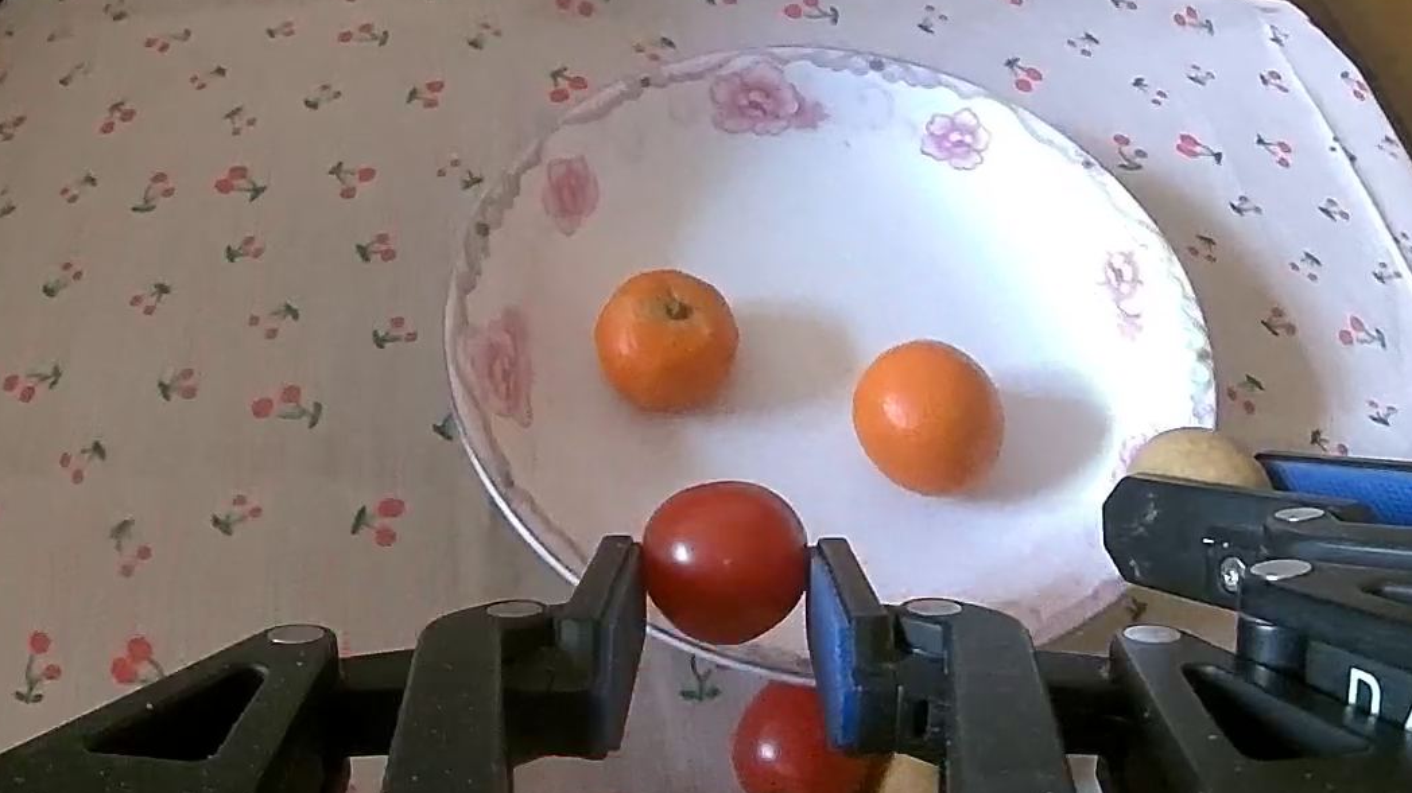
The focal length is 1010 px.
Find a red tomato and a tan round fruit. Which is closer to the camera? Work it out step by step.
Red tomato: pixel (726, 543), depth ≈ 14.3 cm
Tan round fruit: pixel (1191, 453), depth ≈ 16.4 cm
Compare the depths: 14.3 < 16.4
Closer to the camera: red tomato
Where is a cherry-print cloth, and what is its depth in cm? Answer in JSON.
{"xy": [99, 403], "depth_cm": 22.8}
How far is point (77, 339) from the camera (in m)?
0.238
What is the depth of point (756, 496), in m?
0.149
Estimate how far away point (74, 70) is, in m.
0.306
